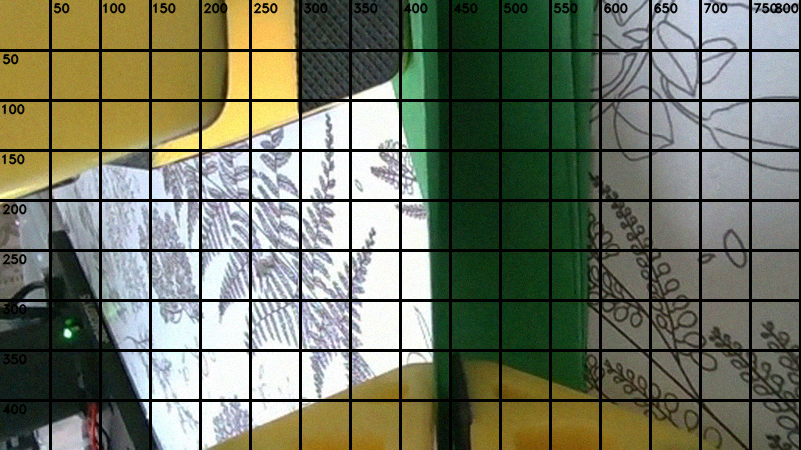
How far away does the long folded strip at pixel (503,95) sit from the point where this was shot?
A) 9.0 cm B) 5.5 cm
A
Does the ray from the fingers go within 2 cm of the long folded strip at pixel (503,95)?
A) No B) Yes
A
